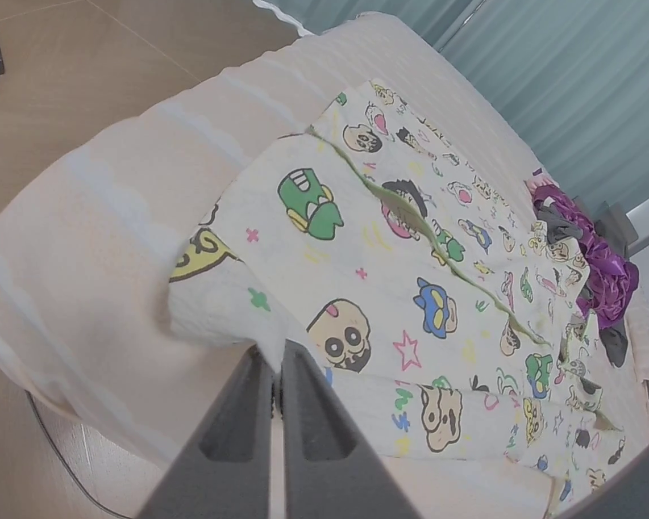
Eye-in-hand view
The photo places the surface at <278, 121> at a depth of 21 cm.
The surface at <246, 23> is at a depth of 114 cm.
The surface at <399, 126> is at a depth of 34 cm.
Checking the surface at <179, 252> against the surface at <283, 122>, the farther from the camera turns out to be the surface at <283, 122>.
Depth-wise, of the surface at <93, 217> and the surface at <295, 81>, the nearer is the surface at <93, 217>.
